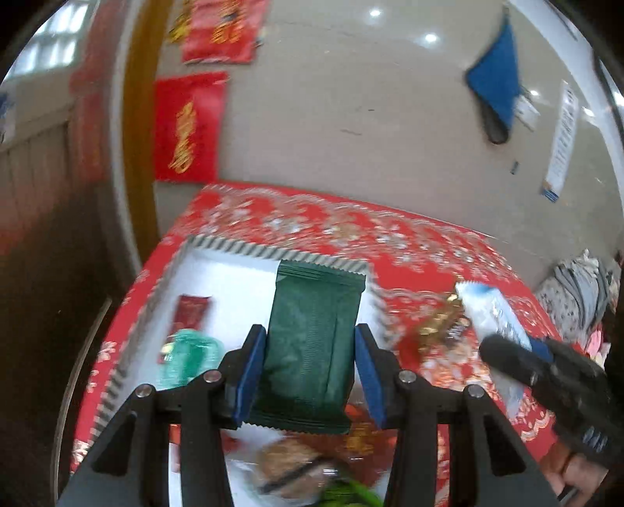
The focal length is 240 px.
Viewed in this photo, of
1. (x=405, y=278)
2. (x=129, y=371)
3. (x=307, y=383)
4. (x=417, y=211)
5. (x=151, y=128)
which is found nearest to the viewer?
(x=307, y=383)

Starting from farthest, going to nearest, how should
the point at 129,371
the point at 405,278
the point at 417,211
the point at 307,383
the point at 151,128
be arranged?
the point at 417,211 > the point at 151,128 > the point at 405,278 > the point at 129,371 > the point at 307,383

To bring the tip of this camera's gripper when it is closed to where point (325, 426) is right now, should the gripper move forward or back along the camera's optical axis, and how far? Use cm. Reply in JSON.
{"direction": "back", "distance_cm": 3.1}

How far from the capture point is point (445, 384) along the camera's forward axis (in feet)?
0.702

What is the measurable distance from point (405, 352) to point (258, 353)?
0.200 m

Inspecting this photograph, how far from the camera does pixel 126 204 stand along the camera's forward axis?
41.6cm

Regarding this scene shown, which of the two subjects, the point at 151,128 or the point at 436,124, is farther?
the point at 436,124

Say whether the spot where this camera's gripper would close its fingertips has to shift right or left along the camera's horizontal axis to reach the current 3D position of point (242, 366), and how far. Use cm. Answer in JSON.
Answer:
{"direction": "left", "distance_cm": 2.5}

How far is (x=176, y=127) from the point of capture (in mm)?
409

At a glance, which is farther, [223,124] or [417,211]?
[417,211]

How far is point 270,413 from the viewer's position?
101 mm

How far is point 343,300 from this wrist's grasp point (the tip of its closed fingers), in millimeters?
26

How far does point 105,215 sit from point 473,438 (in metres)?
0.612

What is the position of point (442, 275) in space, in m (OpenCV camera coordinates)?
(0.243, 0.013, 0.385)

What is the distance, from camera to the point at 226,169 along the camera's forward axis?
1.640 ft

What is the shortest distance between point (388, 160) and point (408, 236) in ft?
0.654

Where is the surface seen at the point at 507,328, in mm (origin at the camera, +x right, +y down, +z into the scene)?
(120, 36, 104)

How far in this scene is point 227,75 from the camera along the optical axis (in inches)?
14.23

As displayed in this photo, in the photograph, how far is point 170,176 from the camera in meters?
0.474

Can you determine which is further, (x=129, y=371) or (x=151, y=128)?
(x=151, y=128)

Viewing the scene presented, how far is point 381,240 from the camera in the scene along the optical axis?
0.429 m

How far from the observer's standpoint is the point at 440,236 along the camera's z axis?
20.62 inches

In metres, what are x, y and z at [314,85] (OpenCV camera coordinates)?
(0.014, -0.386, 0.398)

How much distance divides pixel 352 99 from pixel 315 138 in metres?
0.126

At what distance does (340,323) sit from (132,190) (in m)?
0.553

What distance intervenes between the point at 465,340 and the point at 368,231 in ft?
0.872

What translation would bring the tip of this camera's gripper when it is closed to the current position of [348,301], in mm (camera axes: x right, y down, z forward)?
(23, -16, 2)
